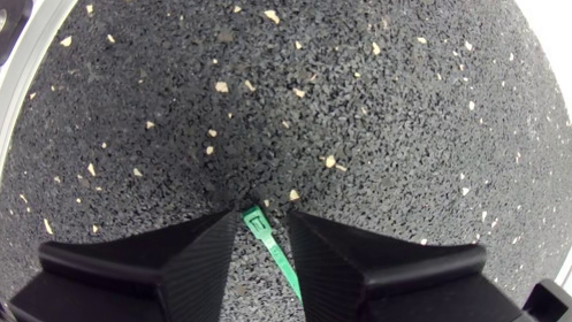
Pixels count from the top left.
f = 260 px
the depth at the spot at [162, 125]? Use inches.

4.1 inches

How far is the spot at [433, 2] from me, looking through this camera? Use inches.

4.4 inches

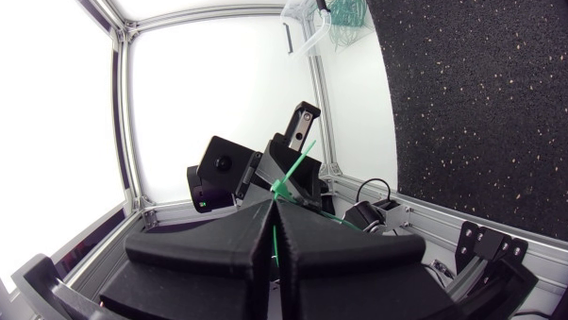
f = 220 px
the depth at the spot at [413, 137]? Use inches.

16.6 inches

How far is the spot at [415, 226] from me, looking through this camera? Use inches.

16.7 inches

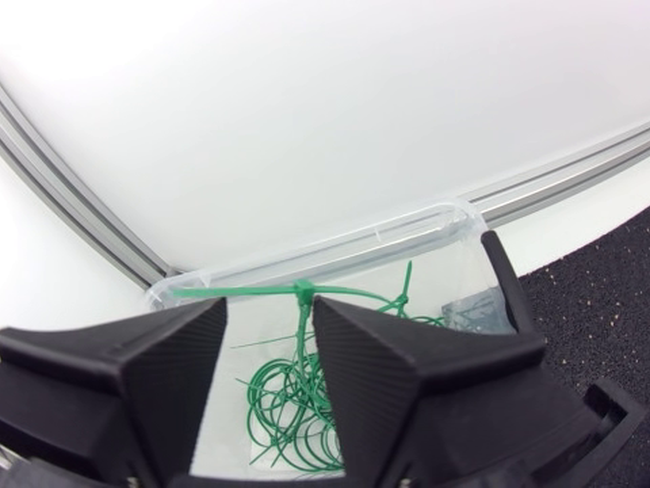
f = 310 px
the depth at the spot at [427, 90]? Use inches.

10.4 inches

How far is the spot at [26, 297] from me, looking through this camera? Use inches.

8.1 inches

